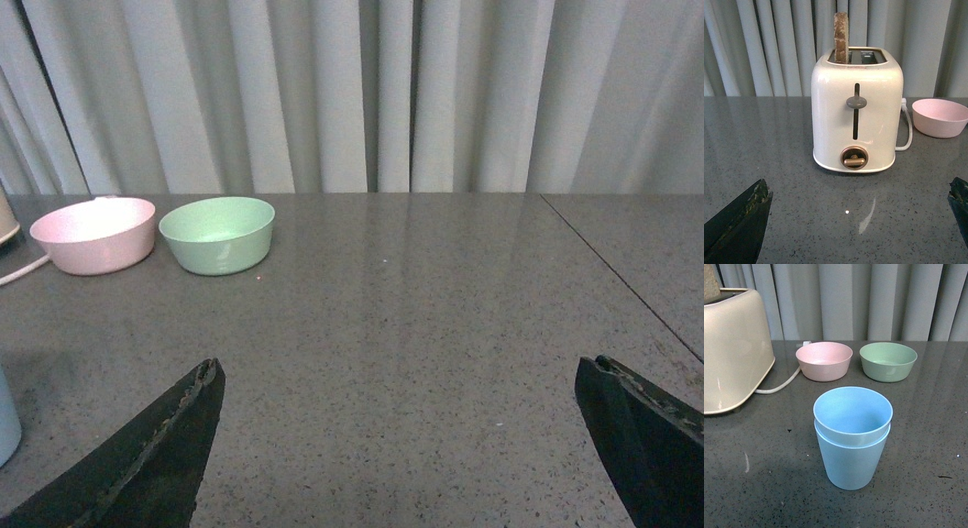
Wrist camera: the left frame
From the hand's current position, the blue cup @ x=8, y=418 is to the left.
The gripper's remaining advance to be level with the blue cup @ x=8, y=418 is 10.6 centimetres.
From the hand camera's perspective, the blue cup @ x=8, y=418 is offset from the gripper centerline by 14.1 centimetres down.
